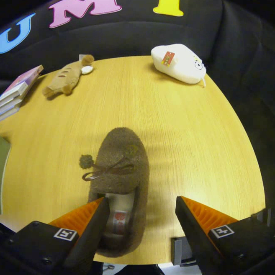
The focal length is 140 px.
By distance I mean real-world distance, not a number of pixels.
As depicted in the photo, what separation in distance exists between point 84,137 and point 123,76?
0.282 m

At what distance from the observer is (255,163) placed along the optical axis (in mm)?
213

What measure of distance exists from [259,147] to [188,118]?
23.31 inches

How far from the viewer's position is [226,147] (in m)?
0.241

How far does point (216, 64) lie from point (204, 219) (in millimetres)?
927

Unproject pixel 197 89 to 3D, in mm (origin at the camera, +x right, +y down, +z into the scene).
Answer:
(172, -166, 356)

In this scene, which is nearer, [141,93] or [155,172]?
[155,172]

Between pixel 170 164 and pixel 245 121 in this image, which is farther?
pixel 245 121

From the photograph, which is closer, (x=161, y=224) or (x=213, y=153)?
(x=161, y=224)

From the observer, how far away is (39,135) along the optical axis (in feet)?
1.005

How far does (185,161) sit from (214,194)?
9.0cm

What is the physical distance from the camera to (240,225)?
5.3cm

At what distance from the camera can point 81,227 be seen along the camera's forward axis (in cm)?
7.5

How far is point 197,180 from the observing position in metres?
0.209

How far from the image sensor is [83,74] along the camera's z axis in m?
0.479

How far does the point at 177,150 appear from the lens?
0.810 ft

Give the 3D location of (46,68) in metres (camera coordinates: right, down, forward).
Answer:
(-0.527, -0.471, 0.556)
